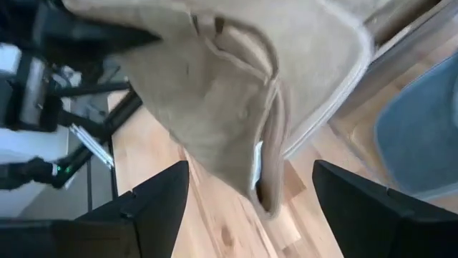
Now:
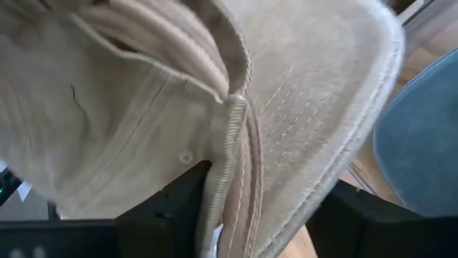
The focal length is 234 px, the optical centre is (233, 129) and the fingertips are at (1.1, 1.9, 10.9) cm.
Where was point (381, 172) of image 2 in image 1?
[379, 156]
